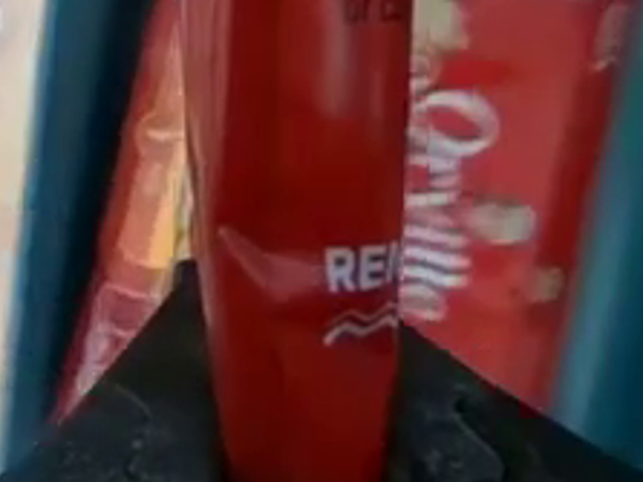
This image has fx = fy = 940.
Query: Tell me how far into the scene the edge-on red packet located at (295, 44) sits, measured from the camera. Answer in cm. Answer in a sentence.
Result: In this image, the depth of the edge-on red packet located at (295, 44) is roughly 6.2 centimeters.
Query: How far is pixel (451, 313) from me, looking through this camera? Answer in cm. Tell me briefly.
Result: The camera is separated from pixel (451, 313) by 22.8 centimeters.
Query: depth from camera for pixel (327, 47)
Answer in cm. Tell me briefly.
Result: Pixel (327, 47) is at a depth of 6.2 centimeters.
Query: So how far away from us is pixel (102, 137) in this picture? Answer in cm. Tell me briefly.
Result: The picture puts pixel (102, 137) at a depth of 21.8 centimeters.
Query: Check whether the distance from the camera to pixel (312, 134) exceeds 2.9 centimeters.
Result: Yes
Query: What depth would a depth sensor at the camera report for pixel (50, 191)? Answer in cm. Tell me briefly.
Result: Pixel (50, 191) lies at roughly 20.7 centimeters from the camera.
